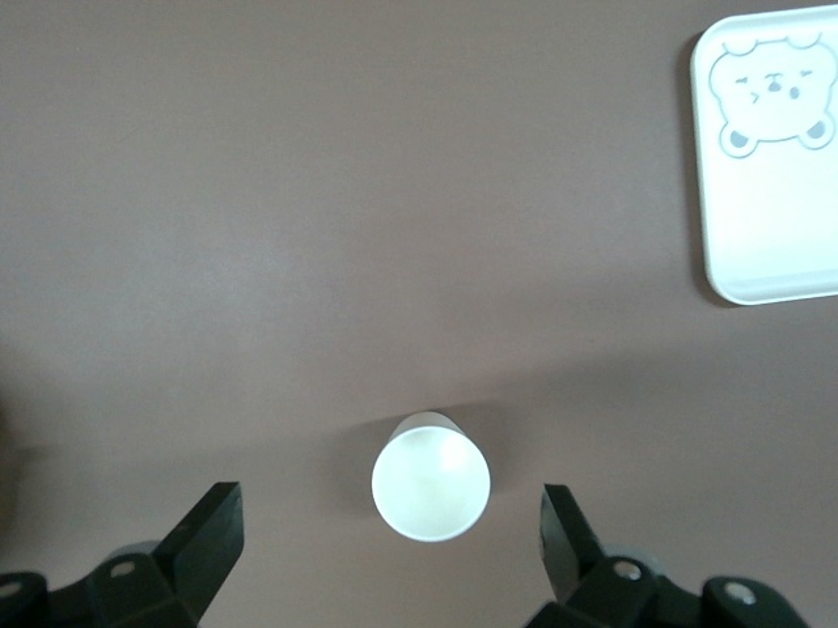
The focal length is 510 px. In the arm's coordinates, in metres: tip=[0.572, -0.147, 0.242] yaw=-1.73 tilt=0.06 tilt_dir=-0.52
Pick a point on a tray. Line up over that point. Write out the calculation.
Tray: pixel (764, 66)
Spot straight below the gripper: (405, 386)
Gap right in the image ≈ 0.285 m
Gap up in the image ≈ 0.249 m
Image right, in the arm's axes = (cos(yaw), sin(yaw)) = (cos(-1.73), sin(-1.73)) = (-0.159, -0.987)
Image up, in the arm's axes = (-sin(yaw), cos(yaw)) = (0.987, -0.159)
Move = gap right × image right + gap up × image up = 0.285 × (-0.159, -0.987) + 0.249 × (0.987, -0.159) = (0.200, -0.321) m
Target = tip + move = (0.572, -0.147) + (0.200, -0.321) = (0.772, -0.468) m
Length of the move = √(0.200² + (-0.321)²) = 0.378 m
Lined up already (within 0.02 m)? 0.378 ≥ 0.02, so no
